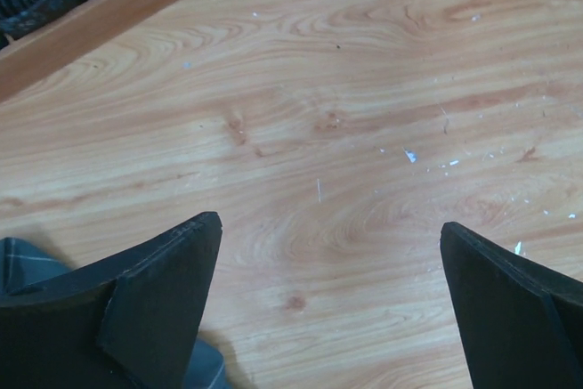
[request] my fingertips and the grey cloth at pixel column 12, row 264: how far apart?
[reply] Roughly 313 mm.
